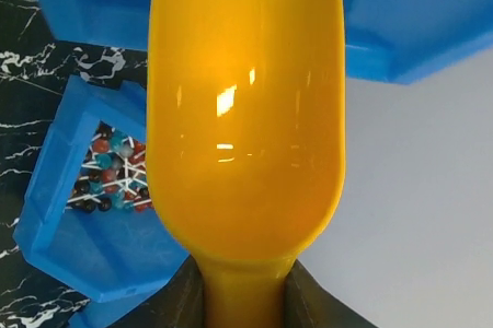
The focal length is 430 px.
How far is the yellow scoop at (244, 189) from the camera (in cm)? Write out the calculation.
True size ≈ 5.2 cm
Opposite edges: (150, 189), (342, 189)
Size in the image = 342 − 150 = 192 px
Depth = focal length × true size ÷ size in the image = 430 × 5.2 ÷ 192 = 11.6 cm
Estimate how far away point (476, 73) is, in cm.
45.5
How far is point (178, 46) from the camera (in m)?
0.109
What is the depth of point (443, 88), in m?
0.481
